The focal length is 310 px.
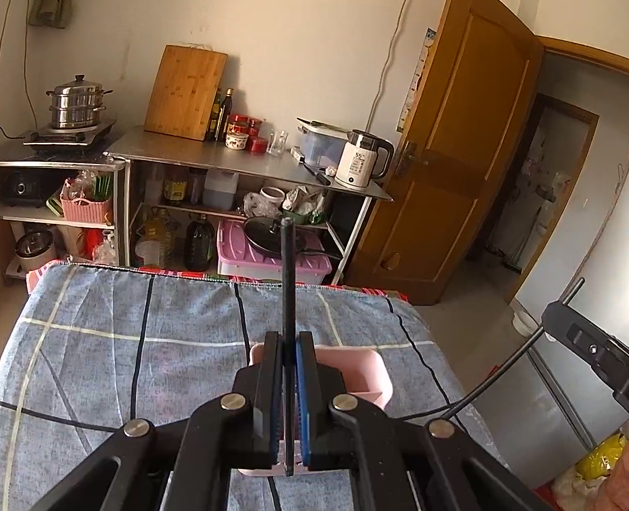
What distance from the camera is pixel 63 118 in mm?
854

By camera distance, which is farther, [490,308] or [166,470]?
[490,308]

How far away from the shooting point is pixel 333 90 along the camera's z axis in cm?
146.6

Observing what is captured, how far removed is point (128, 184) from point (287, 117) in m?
0.857

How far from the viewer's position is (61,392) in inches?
10.69

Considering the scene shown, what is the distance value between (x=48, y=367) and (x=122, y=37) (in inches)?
58.95

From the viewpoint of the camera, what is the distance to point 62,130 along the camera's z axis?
2.777 feet

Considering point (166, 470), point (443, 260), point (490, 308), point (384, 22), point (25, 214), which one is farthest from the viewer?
point (490, 308)

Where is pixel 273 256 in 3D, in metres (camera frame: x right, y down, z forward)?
(-0.180, 0.002, 1.371)

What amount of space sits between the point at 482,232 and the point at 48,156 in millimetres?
3637

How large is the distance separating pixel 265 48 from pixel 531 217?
3611mm

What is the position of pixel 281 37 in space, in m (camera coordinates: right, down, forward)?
(-0.140, -1.068, 1.244)

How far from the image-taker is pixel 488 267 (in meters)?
3.211

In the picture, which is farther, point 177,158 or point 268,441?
point 177,158

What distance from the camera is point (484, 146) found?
1.468m

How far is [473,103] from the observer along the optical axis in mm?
1304

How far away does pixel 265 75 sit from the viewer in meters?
1.338
